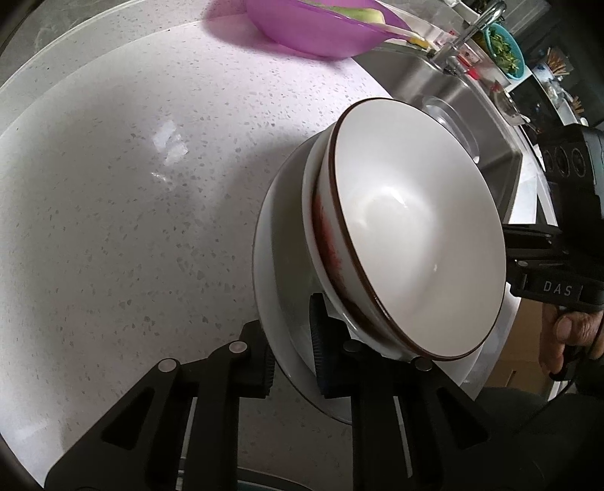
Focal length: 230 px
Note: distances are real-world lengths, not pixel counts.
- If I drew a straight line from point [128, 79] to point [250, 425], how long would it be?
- ~0.31 meters
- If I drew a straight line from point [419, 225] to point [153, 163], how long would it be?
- ~0.20 meters
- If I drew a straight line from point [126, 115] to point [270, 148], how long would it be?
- ~0.14 meters
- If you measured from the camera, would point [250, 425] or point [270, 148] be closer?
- Point [250, 425]
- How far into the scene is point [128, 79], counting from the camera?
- ~0.14 meters
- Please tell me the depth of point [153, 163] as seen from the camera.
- ~0.14 meters
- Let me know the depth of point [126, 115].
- ~0.14 meters
